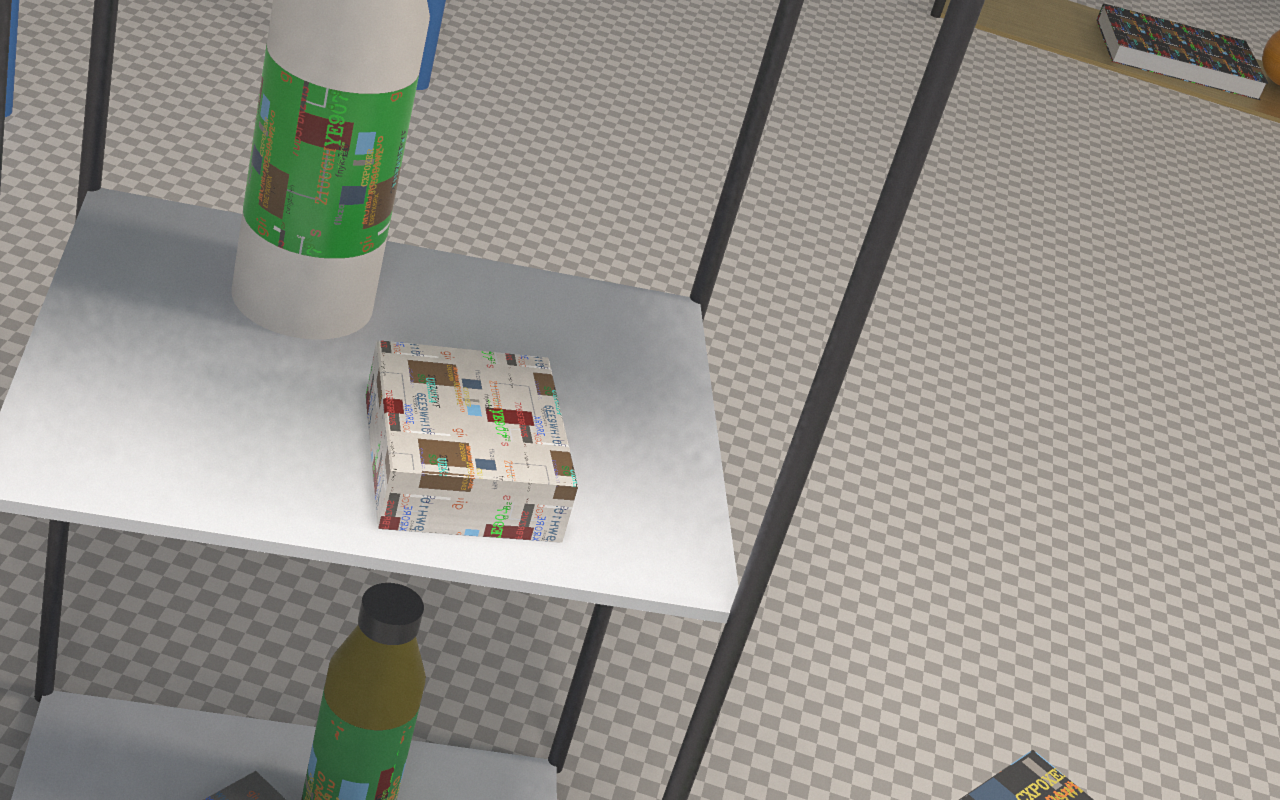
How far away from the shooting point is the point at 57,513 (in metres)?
0.660

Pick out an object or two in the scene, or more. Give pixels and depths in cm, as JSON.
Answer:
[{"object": "bottle", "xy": [370, 701], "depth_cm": 90.6}]

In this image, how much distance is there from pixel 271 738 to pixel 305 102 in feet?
1.403

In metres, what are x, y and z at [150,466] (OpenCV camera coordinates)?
(-0.179, 0.024, 0.689)

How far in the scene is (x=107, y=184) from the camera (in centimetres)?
144.1

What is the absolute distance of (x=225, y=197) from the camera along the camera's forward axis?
4.814 feet

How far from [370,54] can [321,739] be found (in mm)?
380

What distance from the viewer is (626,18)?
76.51 inches

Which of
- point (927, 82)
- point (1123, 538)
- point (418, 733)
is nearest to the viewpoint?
point (927, 82)

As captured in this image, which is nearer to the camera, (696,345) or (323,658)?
(696,345)

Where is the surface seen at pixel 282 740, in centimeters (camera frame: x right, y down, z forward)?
(-19.4, 18.5, 101.8)

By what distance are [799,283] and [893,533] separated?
0.324 metres

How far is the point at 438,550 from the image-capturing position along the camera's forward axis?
0.690 m

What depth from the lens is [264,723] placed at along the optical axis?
1025 mm

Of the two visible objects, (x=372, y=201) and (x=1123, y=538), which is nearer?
(x=372, y=201)

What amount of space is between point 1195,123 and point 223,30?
3.512 feet

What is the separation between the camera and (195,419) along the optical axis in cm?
71.8

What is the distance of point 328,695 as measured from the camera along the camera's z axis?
3.020 feet
